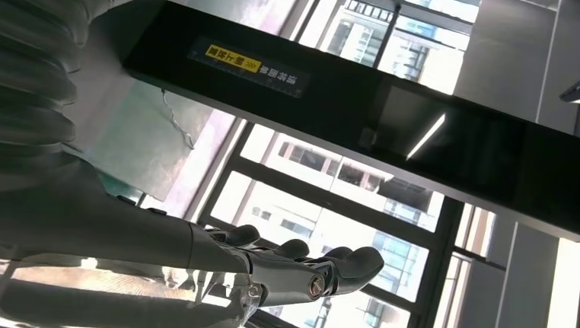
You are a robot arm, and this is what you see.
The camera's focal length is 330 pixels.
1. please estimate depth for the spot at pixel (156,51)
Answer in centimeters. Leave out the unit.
54.6
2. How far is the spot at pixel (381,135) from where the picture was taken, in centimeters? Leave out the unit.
49.0
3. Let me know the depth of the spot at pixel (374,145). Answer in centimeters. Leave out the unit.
48.7
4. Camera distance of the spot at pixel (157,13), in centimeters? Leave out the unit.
57.2
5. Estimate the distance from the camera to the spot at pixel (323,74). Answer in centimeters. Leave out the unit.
52.4
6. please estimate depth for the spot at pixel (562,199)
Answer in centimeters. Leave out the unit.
44.5
